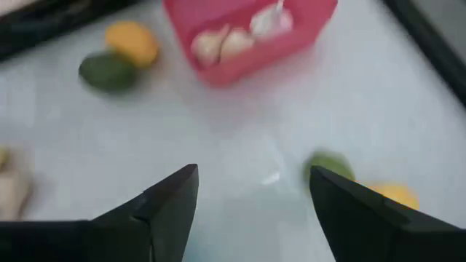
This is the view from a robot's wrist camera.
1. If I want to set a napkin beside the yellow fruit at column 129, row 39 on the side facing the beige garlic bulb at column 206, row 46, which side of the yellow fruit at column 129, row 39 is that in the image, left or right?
right
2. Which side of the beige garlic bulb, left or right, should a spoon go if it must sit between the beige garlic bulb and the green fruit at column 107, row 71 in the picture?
left
